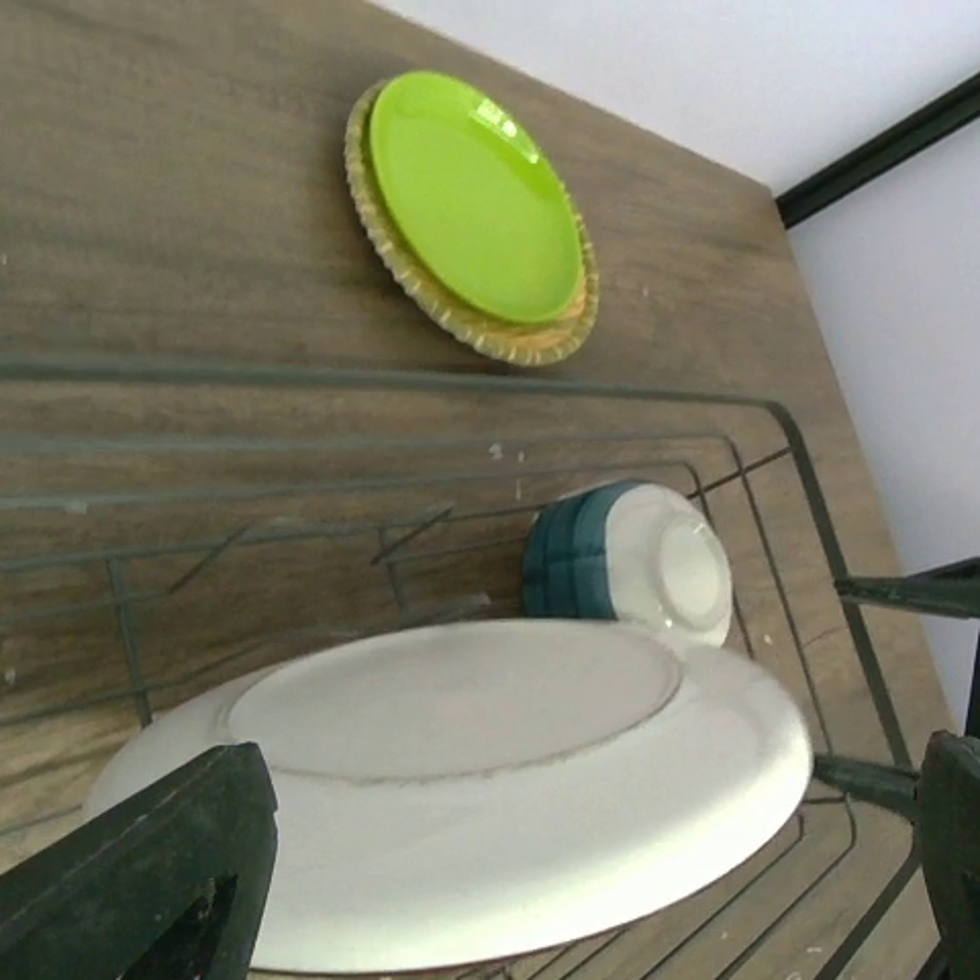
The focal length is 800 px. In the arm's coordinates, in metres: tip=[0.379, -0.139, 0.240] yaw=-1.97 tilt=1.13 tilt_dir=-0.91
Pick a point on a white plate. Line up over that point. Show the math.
White plate: pixel (439, 801)
Going straight down, the gripper lands at: (50, 863)
Error right in the image ≈ 0.036 m
Error up in the image ≈ 0.008 m
Image right, in the arm's axes = (cos(yaw), sin(yaw)) = (cos(-1.97), sin(-1.97)) = (-0.389, -0.921)
Image up, in the arm's axes = (-sin(yaw), cos(yaw)) = (0.921, -0.389)
Move = error right * image right + error up * image up = 0.036 * (-0.389, -0.921) + 0.008 * (0.921, -0.389) = (-0.007, -0.036) m
Goal = tip + move = (0.379, -0.139) + (-0.007, -0.036) = (0.372, -0.175) m
Distance to move = sqrt((-0.007)^2 + (-0.036)^2) = 0.037 m
Lined up before moving (within 0.02 m)? 0.037 >= 0.02, so no
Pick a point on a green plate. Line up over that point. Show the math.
Green plate: pixel (480, 205)
Going straight down, the gripper lands at: (50, 863)
Error right in the image ≈ 0.123 m
Error up in the image ≈ 0.351 m
Image right, in the arm's axes = (cos(yaw), sin(yaw)) = (cos(-1.97), sin(-1.97)) = (-0.389, -0.921)
Image up, in the arm's axes = (-sin(yaw), cos(yaw)) = (0.921, -0.389)
Move = error right * image right + error up * image up = 0.123 * (-0.389, -0.921) + 0.351 * (0.921, -0.389) = (0.275, -0.250) m
Goal = tip + move = (0.379, -0.139) + (0.275, -0.250) = (0.654, -0.389) m
Distance to move = sqrt(0.275^2 + (-0.250)^2) = 0.372 m
Lined up before moving (within 0.02 m)? 0.372 >= 0.02, so no
